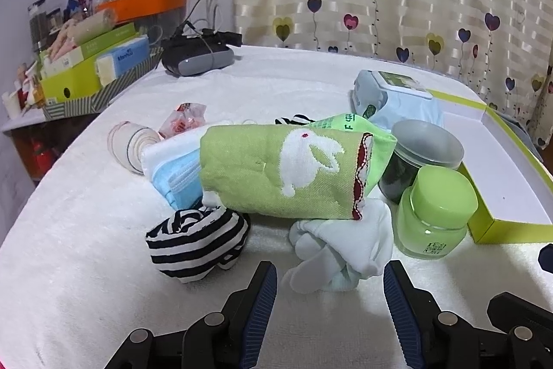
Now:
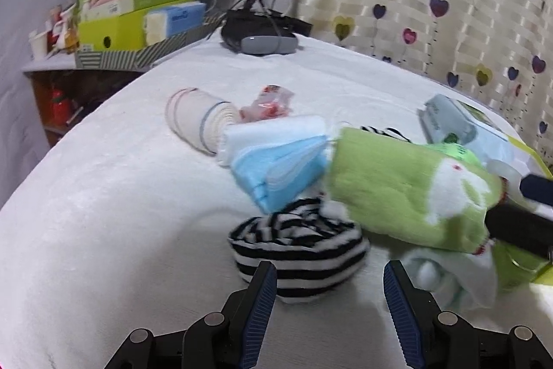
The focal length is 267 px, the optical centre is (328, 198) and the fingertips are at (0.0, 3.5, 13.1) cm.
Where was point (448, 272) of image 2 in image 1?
[324, 241]
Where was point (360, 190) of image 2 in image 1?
[218, 178]
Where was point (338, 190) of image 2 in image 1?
[204, 181]
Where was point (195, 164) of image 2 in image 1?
[132, 184]
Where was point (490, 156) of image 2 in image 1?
[407, 118]
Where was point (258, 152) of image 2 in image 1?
[168, 164]
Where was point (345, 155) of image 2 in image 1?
[204, 151]
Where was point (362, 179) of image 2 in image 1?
[218, 168]
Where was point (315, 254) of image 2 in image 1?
[188, 237]
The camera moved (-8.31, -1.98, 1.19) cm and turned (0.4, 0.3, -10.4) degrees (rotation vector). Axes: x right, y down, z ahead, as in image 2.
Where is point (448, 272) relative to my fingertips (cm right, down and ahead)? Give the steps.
Match in image 1: (324, 241)
Lens distortion: too large to triangulate
Depth by eye ~ 14.7 cm
Right of the camera ~ 7.3 cm
Down from the camera ~ 4.5 cm
Offset = (right, down, depth) - fingertips = (7.3, 4.5, 14.7) - (0.0, 3.5, 13.1) = (7.3, 1.0, 1.6) cm
Between the fingers? no
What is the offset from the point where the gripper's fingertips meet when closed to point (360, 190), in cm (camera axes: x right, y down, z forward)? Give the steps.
Match in image 1: (218, 178)
Lens distortion: small
With the camera's turn undone = (218, 178) rotated by (-0.4, -0.3, 10.4) degrees = (222, 160)
Shift in x = 222 - 360 = -138 px
Pixels from centre = 222 - 328 = -106 px
Depth = (focal length * move right - pixels from centre * move ahead) / shift = (267 * (-8.31) - (-106) * 1.19) / (-138) = (-2218.77 - (-126.14)) / (-138) = -2092.63 / (-138) = 15.2 cm
Right of the camera = (x - centre x) * depth / focal length = (360 - 328) * 15.2 / 267 = 1.8 cm
Down from the camera = (y - centre y) * depth / focal length = (190 - 198) * 15.2 / 267 = -0.5 cm
Offset = (right, down, depth) - fingertips = (1.8, -0.5, 15.2) - (0.0, 3.5, 13.1) = (1.8, -4.0, 2.1) cm
Between the fingers? no
